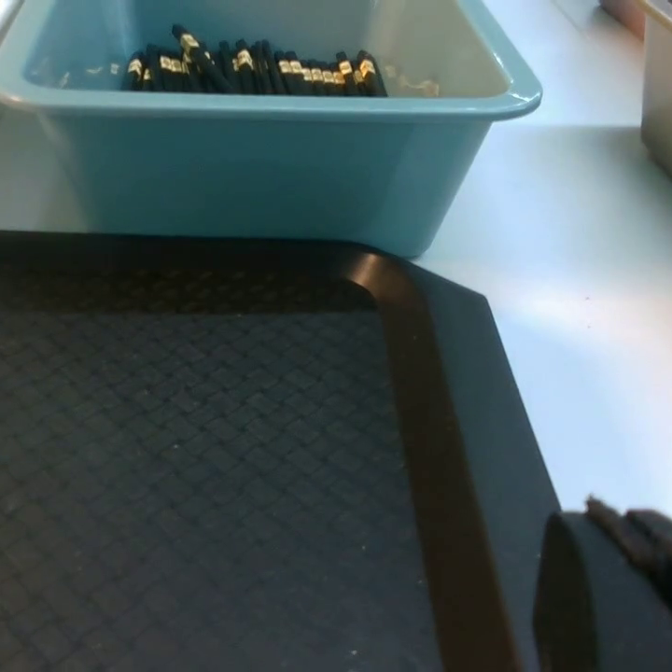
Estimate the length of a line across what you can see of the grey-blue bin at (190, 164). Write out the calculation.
Actual span ≈ 18.8 cm
Edge pixels: (44, 128), (488, 128)
Span in pixels = 488 − 44 = 444 px
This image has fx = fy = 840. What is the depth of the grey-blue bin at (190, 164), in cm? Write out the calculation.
Distance = focal length × actual span / span in pixels = 840 × 18.8 / 444 = 35.6 cm
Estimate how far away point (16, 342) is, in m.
0.347
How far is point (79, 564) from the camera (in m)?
0.265
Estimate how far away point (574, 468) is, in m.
0.325
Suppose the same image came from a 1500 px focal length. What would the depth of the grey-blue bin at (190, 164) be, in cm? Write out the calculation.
Distance = focal length × actual span / span in pixels = 1500 × 18.8 / 444 = 63.5 cm
